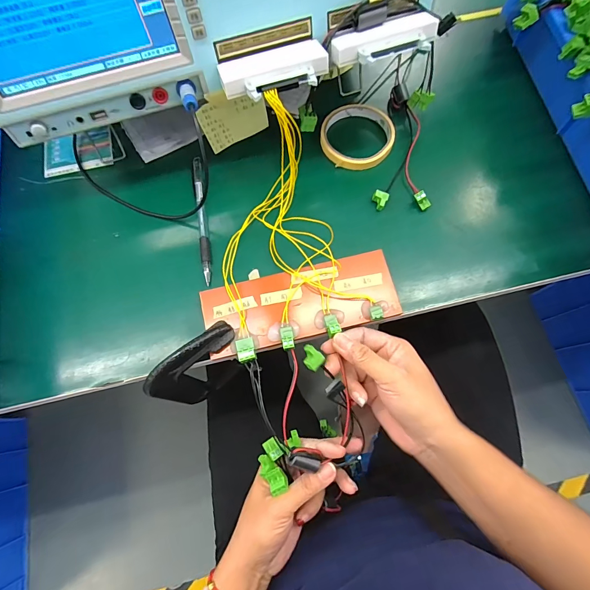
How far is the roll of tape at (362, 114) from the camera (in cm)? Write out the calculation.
Edge pixels: (319, 137), (395, 137)
Physical span across the view ≈ 9.3 cm
Span in the image = 395 − 319 = 76 px
Focal length ≈ 340 px
Depth = focal length × physical span ÷ span in the image = 340 × 9.3 ÷ 76 = 41.6 cm
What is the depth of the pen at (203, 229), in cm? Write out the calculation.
Edge pixels: (196, 156), (208, 286)
Physical span across the view ≈ 14.8 cm
Span in the image = √((208 − 196)² + (286 − 156)²) = 131 px
Depth = focal length × physical span ÷ span in the image = 340 × 14.8 ÷ 131 = 38.4 cm
